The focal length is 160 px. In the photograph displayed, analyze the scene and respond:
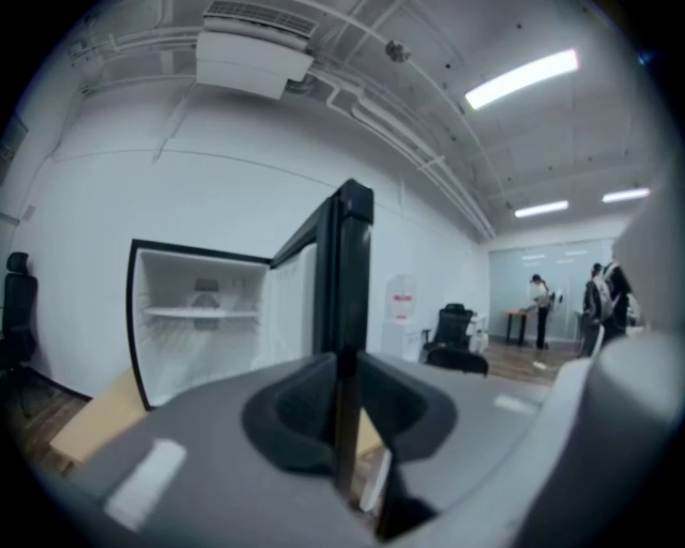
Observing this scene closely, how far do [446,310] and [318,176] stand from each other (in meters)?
2.62

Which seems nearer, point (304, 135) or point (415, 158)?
point (304, 135)

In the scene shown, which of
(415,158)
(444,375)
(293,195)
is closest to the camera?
(444,375)

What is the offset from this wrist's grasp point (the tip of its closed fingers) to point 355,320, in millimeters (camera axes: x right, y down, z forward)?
(0, -20, 3)

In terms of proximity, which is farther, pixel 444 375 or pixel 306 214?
pixel 306 214

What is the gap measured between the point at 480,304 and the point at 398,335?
395.6 centimetres

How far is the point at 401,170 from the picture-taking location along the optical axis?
2197 millimetres

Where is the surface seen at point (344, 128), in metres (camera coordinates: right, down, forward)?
(-0.003, -1.869, 1.641)

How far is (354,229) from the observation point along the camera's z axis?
116 mm

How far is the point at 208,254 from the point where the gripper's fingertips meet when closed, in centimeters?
42.7

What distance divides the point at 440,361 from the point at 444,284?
1.99 metres

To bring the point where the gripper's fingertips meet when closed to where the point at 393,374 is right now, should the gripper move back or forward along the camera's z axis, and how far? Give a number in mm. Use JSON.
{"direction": "back", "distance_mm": 32}

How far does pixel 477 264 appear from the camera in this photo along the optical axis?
392.4cm

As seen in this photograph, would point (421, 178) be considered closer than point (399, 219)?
No

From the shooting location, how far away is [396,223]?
77.83 inches

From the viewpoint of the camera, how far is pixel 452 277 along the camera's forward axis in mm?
2795

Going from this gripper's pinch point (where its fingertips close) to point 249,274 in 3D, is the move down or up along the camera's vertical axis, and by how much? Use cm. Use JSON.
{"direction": "up", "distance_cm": 5.4}

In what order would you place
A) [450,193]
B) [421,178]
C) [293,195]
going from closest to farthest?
1. [293,195]
2. [450,193]
3. [421,178]

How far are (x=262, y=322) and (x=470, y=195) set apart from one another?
3431mm

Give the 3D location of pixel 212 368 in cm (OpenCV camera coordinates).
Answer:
(-51.1, 36.5, 46.7)

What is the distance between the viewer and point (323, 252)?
118mm

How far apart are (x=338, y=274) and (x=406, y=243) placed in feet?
7.02

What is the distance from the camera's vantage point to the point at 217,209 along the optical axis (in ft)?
3.09

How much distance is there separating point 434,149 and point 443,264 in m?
1.87

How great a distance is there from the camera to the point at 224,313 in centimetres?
42.8

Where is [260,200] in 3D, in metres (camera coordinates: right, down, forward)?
(-0.657, -0.583, 1.116)

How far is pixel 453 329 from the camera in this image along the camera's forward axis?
2.11 m
